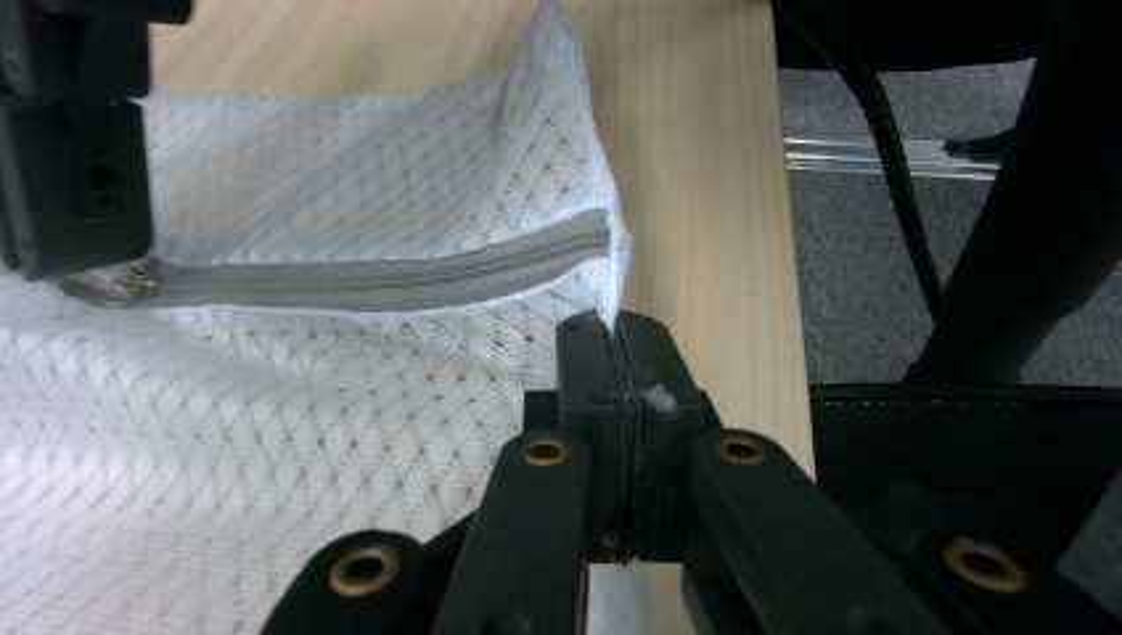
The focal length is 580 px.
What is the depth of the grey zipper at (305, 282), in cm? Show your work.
Real span ~ 13.4 cm
Edge pixels: (114, 305), (606, 248)
Span in pixels = sqrt((606 - 114)**2 + (305 - 248)**2) = 495 px
Depth = focal length * real span / span in pixels = 580 * 13.4 / 495 = 15.7 cm
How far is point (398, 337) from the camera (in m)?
0.131
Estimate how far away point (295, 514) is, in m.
0.109
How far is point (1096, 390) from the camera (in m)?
0.252
